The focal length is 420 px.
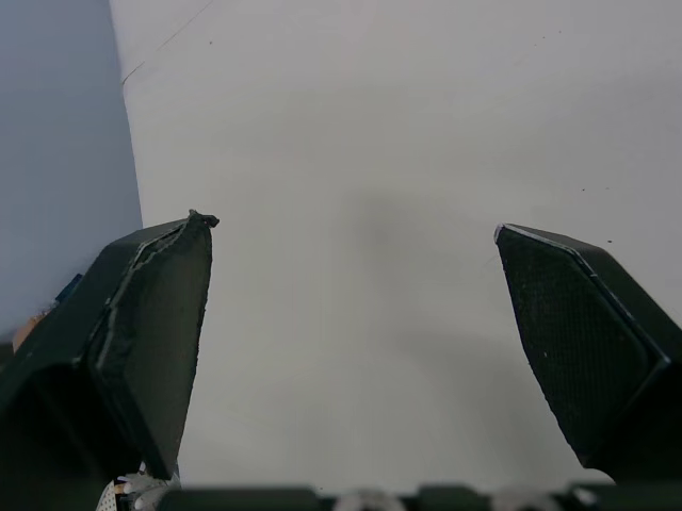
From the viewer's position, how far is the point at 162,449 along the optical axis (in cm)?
6.6

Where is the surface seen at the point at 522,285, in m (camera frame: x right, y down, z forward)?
(0.039, 0.007, 0.089)

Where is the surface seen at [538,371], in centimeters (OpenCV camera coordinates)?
(3.9, 2.3, 8.2)

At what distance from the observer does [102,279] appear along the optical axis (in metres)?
0.06

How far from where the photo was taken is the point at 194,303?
8.4 centimetres

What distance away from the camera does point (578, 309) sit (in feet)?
0.23

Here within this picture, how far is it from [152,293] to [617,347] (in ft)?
0.23

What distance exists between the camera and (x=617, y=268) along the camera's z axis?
0.07 metres

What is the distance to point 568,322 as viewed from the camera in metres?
0.07

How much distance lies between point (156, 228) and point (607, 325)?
82 millimetres

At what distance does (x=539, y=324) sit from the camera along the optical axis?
0.08 metres

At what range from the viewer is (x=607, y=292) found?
0.212ft

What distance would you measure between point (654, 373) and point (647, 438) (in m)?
0.01

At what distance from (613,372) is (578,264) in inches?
0.71

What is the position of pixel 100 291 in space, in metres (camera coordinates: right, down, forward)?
(-0.034, 0.005, 0.059)

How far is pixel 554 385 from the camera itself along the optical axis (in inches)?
3.01
